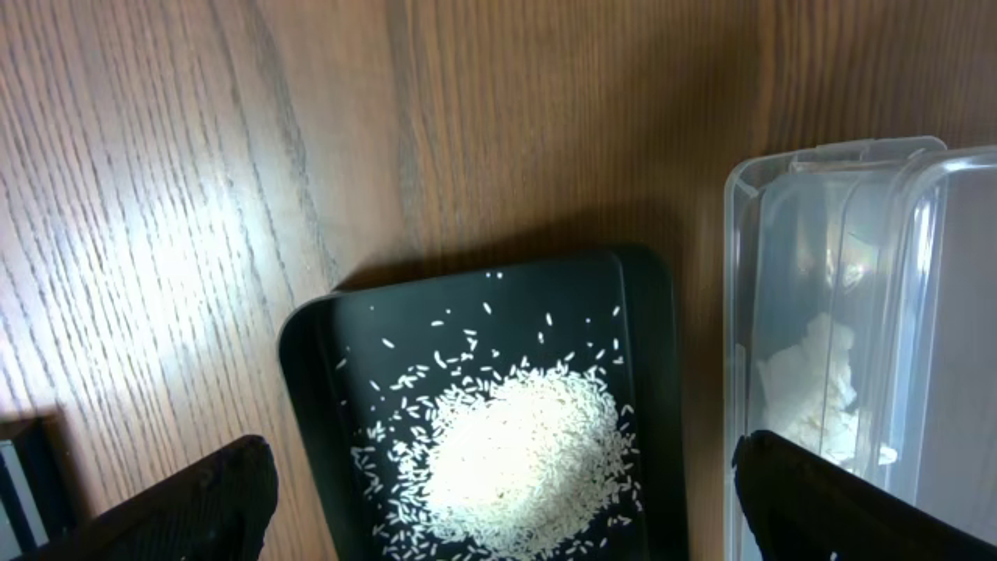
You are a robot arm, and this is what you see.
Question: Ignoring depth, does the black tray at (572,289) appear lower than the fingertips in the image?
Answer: no

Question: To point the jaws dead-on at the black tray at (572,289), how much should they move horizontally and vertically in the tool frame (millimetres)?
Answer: right: 39 millimetres and down: 55 millimetres

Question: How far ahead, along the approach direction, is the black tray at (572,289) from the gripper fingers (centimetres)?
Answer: around 17.9 centimetres

